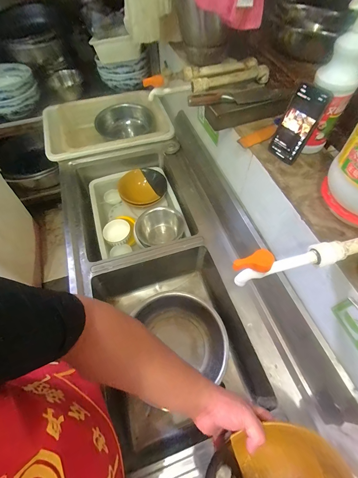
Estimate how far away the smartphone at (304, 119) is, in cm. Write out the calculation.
Edge pixels: (318, 86), (277, 158)
Actual size parallel to the image plane ≈ 18.7 cm
Size in the image = √((318 − 277)² + (158 − 86)²) = 83 px
Focal length ≈ 230 px
Depth = focal length × actual size ÷ size in the image = 230 × 18.7 ÷ 83 = 51.8 cm
